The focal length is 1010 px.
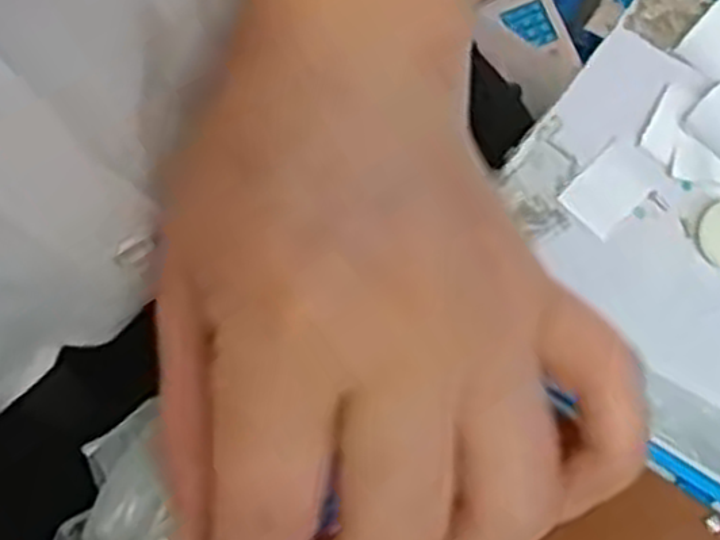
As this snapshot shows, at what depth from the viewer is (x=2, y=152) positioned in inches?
9.09

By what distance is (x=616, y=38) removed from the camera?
331 mm

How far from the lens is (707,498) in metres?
0.242

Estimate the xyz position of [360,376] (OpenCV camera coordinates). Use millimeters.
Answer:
(1, 19, 196)

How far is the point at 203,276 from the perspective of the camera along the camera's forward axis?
21.4 centimetres

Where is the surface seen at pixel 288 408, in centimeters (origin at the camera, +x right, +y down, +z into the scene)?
(-1.2, 2.5, 19.5)

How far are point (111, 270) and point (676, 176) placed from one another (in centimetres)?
16.9

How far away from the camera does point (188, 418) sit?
9.17 inches

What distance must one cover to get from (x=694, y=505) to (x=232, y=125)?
0.459ft

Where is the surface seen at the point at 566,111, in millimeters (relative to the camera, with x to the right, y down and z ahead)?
(69, -52, 325)

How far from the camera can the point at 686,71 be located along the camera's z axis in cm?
32.2

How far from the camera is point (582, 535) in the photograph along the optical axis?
0.811 ft

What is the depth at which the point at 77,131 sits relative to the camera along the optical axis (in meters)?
0.236

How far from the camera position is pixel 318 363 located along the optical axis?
19.4cm
